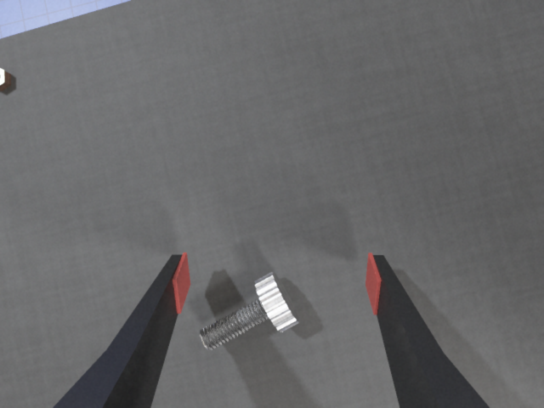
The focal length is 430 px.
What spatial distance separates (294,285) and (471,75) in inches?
4.81

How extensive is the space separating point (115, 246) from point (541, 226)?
19.0 cm

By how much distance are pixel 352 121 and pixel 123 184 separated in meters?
0.109

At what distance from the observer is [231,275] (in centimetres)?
19.4

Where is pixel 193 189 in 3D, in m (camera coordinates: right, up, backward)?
(-0.036, 0.007, -0.197)

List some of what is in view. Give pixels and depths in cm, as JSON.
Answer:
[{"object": "bolt", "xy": [254, 314], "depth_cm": 17.7}]

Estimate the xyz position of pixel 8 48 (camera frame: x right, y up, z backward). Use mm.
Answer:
(-128, 75, -207)

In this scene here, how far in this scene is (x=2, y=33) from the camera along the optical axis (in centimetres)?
20.8

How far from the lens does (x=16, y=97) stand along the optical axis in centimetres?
20.6

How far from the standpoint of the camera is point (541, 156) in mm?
186

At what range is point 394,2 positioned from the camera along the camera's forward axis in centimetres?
19.4

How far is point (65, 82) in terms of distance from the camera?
204 millimetres

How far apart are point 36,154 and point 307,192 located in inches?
5.12

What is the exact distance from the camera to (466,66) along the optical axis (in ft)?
0.625

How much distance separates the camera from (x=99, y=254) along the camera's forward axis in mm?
199
